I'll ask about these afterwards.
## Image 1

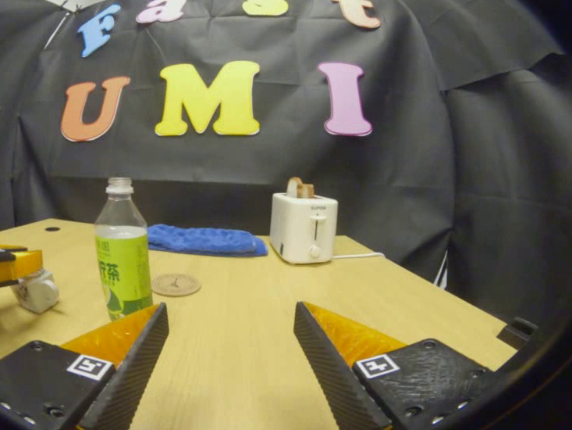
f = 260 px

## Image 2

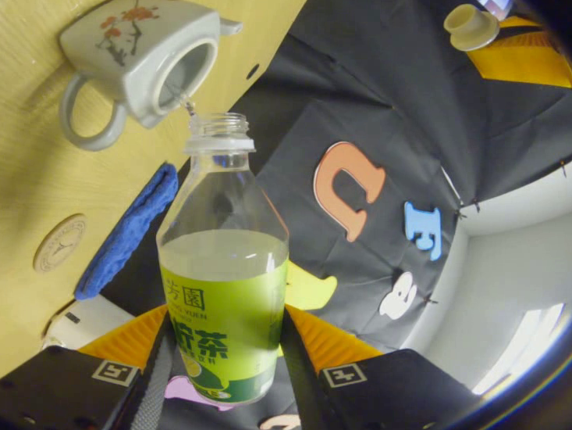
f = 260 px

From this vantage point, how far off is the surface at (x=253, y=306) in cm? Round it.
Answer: From the viewpoint of this photo, the surface at (x=253, y=306) is 10 centimeters away.
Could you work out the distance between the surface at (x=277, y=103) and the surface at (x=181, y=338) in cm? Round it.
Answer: The surface at (x=277, y=103) and the surface at (x=181, y=338) sit about 85 centimeters from each other.
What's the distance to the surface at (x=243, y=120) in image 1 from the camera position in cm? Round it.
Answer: Relative to the camera, the surface at (x=243, y=120) in image 1 sits at a depth of 75 centimeters.
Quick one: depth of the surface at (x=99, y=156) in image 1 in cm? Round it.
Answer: The surface at (x=99, y=156) in image 1 sits 73 centimeters from the camera.
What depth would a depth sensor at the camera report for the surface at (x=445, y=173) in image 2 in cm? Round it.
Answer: The distance from the camera to the surface at (x=445, y=173) in image 2 is 119 centimeters.
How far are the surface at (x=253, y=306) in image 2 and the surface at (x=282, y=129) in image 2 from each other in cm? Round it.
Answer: Measured point to point, the surface at (x=253, y=306) in image 2 and the surface at (x=282, y=129) in image 2 are 78 centimeters apart.
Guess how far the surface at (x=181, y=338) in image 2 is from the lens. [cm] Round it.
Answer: The distance between the lens and the surface at (x=181, y=338) in image 2 is 10 centimeters.
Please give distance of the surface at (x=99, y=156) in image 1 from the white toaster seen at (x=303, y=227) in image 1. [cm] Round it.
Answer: A string stretched from the surface at (x=99, y=156) in image 1 to the white toaster seen at (x=303, y=227) in image 1 would measure 81 centimeters.
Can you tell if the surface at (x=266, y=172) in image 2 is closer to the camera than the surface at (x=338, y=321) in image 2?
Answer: yes
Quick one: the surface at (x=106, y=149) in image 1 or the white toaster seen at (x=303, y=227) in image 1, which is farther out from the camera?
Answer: Looking at the white toaster seen at (x=303, y=227) in image 1 and the surface at (x=106, y=149) in image 1, the one further back is the surface at (x=106, y=149) in image 1.
